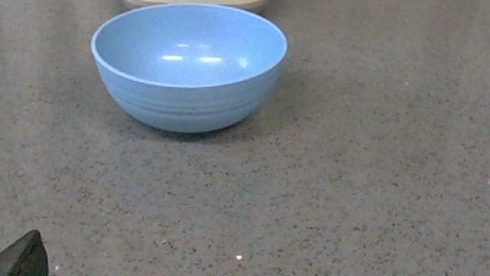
**Question:** Is the blue bowl seen at x=188, y=65 beyond where the jaws end up after a 80 cm advance along their pointing direction?
(A) No (B) Yes
**Answer:** A

**Question:** left or right for the blue bowl seen at x=188, y=65
(A) right (B) left
**Answer:** B

